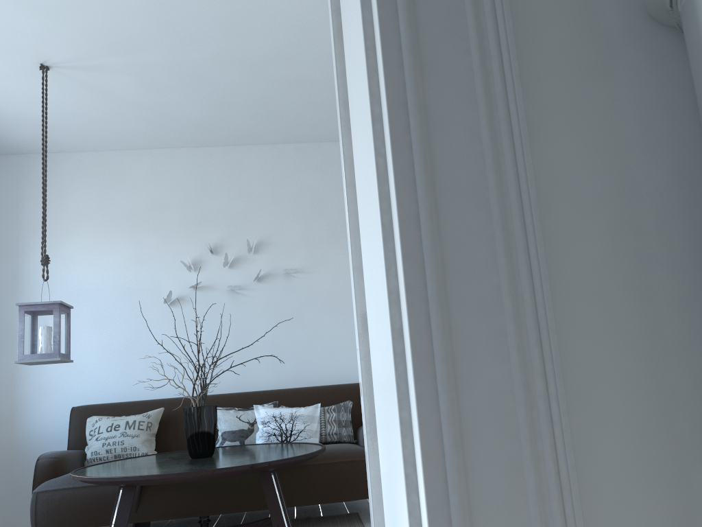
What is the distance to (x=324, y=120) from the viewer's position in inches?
182

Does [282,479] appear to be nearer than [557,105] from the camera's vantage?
No

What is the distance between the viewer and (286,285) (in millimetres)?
4769

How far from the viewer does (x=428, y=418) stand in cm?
69

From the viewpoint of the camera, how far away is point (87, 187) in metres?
4.78

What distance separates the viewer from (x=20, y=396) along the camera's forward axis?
4.44 metres

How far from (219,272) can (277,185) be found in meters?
0.84

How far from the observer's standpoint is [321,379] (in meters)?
4.66

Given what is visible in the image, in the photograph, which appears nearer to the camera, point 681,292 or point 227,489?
point 681,292

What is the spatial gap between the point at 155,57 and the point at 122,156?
1.45 meters

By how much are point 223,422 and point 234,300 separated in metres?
1.02

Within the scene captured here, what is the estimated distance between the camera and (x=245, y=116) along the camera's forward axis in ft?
14.6

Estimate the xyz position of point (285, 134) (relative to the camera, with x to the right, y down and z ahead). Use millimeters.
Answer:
(-520, -1109, 4827)

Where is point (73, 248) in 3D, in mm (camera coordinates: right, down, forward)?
(-2138, -205, 4675)

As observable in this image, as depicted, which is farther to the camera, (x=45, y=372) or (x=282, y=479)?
(x=45, y=372)

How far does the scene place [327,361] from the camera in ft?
15.4

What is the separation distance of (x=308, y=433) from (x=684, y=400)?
11.2ft

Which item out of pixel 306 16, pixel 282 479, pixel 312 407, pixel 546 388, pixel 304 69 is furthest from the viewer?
pixel 312 407

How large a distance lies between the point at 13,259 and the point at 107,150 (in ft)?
3.61

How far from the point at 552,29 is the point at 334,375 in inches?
157

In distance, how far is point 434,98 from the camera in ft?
2.50

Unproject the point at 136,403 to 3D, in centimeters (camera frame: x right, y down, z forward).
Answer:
(-152, 91, 430)

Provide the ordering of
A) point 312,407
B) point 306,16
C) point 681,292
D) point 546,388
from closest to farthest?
point 546,388 < point 681,292 < point 306,16 < point 312,407
